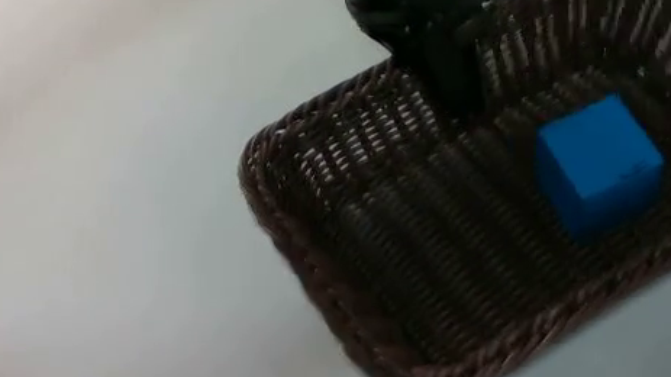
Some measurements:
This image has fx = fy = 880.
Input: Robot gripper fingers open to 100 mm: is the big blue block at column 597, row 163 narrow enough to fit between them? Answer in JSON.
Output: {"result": true}
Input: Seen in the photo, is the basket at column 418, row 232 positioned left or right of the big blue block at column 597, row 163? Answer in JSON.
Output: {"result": "left"}
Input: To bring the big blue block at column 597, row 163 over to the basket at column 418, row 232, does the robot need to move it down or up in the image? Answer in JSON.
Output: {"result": "down"}
